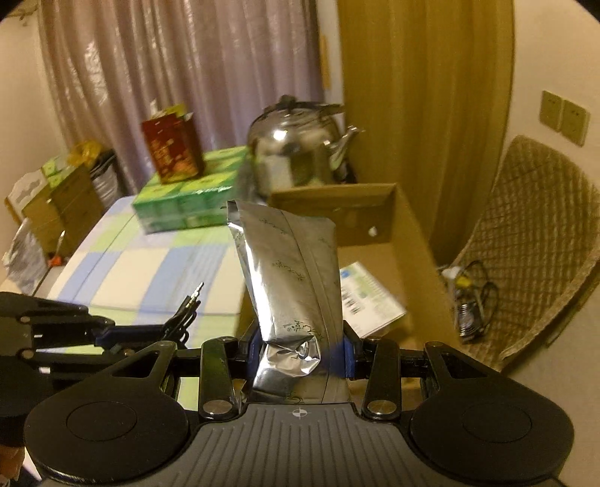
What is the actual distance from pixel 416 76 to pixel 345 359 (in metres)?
0.705

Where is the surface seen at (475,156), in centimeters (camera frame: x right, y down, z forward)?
(51.9, -30.4, 66.8)

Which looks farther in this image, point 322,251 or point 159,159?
point 159,159

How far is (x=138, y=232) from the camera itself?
0.635 m

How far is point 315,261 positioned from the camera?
0.409 ft

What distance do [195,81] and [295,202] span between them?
1273 mm

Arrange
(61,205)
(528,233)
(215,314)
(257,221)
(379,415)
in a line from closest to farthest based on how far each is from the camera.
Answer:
(379,415), (257,221), (215,314), (528,233), (61,205)

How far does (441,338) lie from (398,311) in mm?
74

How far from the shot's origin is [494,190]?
626 millimetres

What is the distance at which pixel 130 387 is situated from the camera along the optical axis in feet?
0.187

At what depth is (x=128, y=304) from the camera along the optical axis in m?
0.463

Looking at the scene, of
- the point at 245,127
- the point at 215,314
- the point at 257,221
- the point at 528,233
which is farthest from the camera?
the point at 245,127

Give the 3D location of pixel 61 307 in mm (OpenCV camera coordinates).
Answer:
(-171, 34, 146)

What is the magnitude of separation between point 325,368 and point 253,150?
0.573 m

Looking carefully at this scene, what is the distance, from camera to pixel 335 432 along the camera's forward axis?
50 mm

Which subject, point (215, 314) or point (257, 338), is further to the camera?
point (215, 314)

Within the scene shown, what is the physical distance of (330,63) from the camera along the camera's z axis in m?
0.771

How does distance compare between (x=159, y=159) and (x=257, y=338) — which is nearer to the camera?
(x=257, y=338)

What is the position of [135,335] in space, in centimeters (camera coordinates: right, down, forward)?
(-11.1, 5.2, 16.2)

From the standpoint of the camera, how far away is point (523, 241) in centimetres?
52.3

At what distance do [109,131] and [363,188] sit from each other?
1708 millimetres

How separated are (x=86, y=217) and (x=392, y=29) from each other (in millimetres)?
1547

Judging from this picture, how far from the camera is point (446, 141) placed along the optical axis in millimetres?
647
